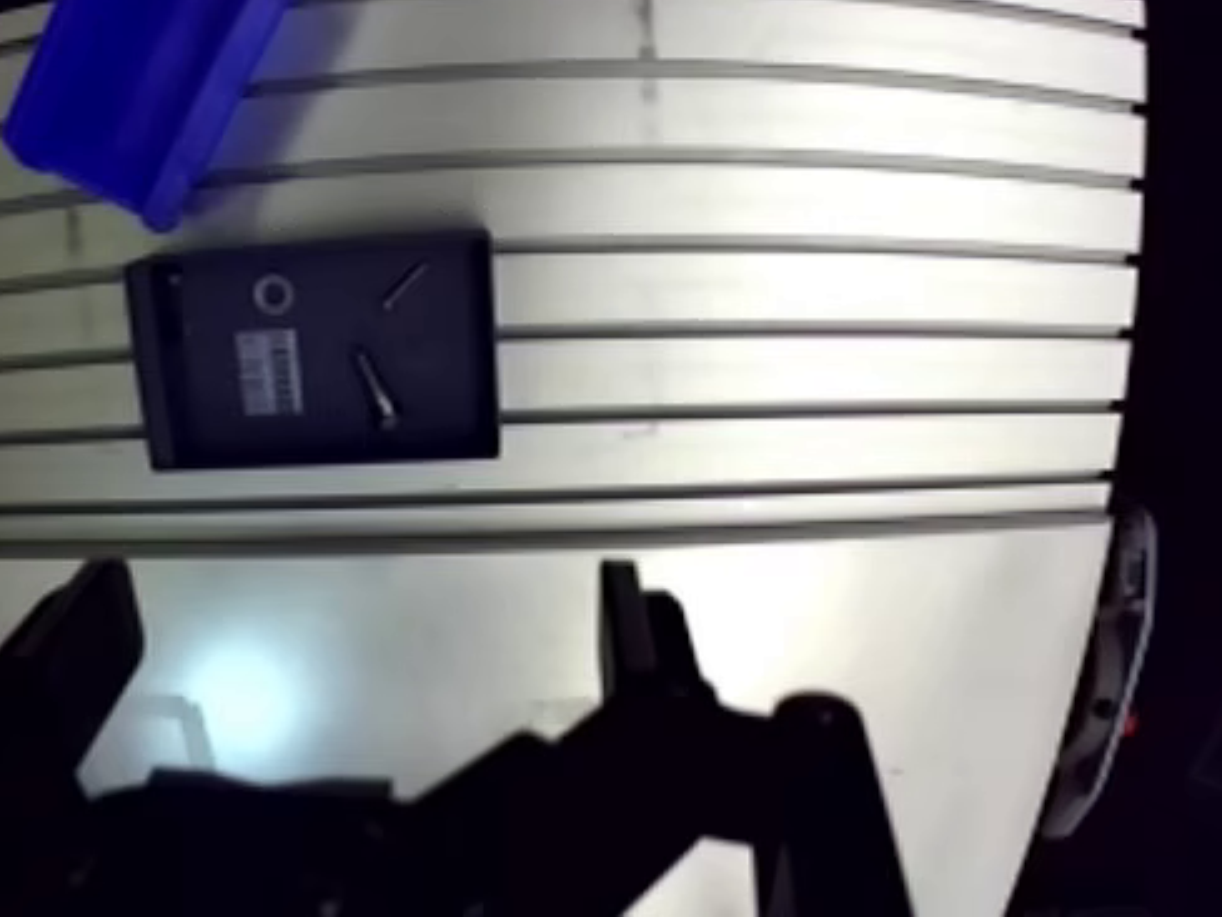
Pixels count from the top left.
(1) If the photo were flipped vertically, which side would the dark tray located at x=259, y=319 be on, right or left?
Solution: Left.
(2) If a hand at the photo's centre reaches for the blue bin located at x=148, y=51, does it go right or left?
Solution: Left.
